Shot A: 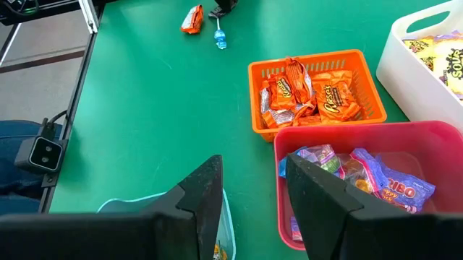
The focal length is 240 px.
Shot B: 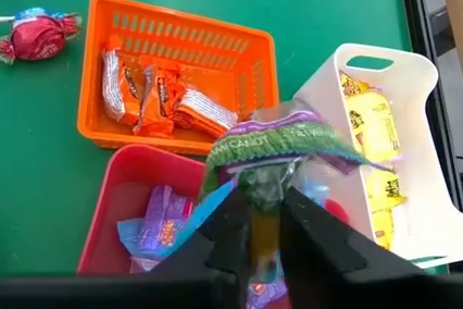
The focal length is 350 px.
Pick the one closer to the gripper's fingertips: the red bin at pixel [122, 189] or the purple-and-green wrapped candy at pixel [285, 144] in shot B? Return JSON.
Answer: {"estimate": "purple-and-green wrapped candy"}
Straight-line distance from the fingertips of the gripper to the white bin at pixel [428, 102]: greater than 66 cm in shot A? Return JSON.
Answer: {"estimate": false}
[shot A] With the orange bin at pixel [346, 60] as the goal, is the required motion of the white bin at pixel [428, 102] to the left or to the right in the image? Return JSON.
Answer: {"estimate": "left"}
